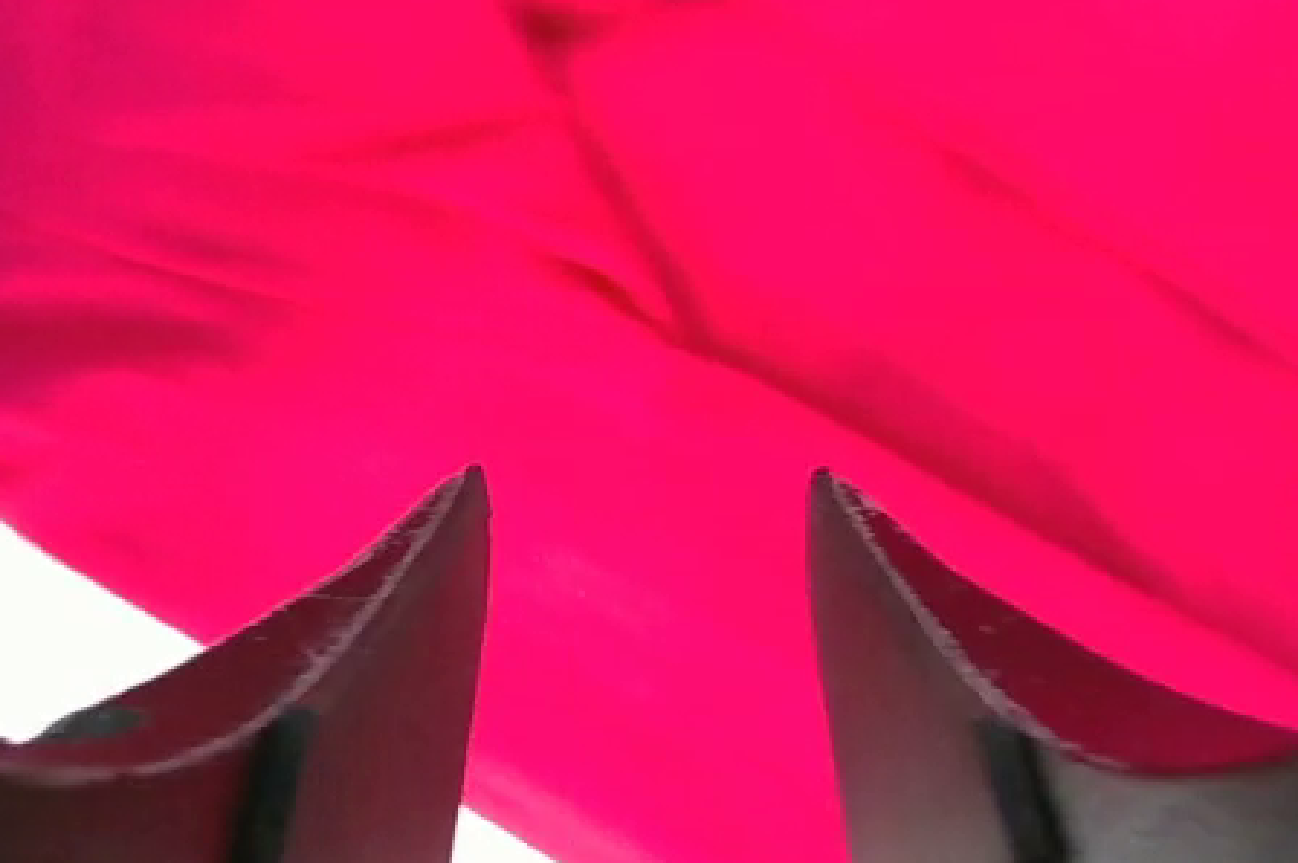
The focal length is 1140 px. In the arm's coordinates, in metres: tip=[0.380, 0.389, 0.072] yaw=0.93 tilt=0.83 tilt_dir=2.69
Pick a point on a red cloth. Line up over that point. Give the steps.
Red cloth: at (902, 111)
Where the gripper would land: (704, 452)
Offset right in the picture ≈ 0.033 m
Offset up in the picture ≈ 0.056 m
Picture right, in the arm's axes = (cos(yaw), sin(yaw)) = (cos(0.93), sin(0.93)) = (0.598, 0.802)
Picture up, in the arm's axes = (-sin(yaw), cos(yaw)) = (-0.802, 0.598)
Move = offset right · picture right + offset up · picture up = 0.033 · (0.598, 0.802) + 0.056 · (-0.802, 0.598) = (-0.025, 0.060) m
New position = tip + move = (0.380, 0.389) + (-0.025, 0.060) = (0.355, 0.449) m
Distance to move = √((-0.025)² + 0.060²) = 0.065 m
Lined up already (within 0.02 m)? 0.065 ≥ 0.02, so no
